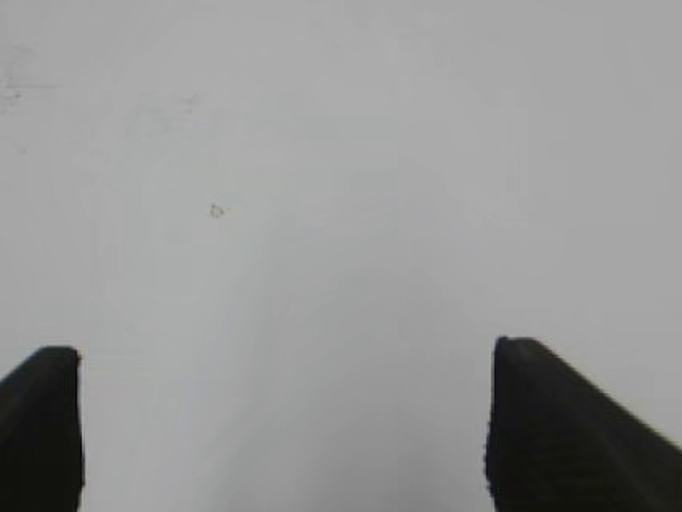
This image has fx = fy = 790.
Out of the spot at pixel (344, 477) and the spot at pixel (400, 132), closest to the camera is the spot at pixel (344, 477).
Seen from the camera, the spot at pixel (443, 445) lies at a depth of 36 cm.
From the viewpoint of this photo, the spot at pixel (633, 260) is 44 cm away.
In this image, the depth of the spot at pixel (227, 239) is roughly 41 cm.
